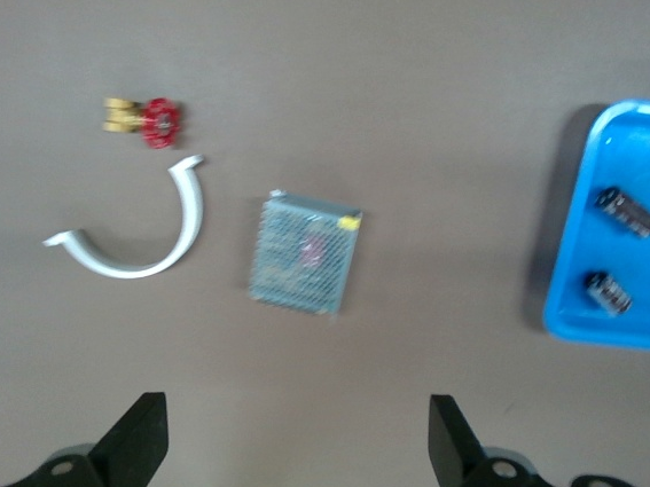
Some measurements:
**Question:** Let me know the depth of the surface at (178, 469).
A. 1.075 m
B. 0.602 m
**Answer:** B

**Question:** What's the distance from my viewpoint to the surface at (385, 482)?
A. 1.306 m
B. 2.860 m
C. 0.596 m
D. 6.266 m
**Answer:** C

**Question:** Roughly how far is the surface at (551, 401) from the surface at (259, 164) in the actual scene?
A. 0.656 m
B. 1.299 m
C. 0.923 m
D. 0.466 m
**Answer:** D

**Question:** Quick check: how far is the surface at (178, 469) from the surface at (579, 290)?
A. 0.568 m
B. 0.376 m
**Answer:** A

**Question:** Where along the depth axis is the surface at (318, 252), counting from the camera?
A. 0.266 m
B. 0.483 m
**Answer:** B

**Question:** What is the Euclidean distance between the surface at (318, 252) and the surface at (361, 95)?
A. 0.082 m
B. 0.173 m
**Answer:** B

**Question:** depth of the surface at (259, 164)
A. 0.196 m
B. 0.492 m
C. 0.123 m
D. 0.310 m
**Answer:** B

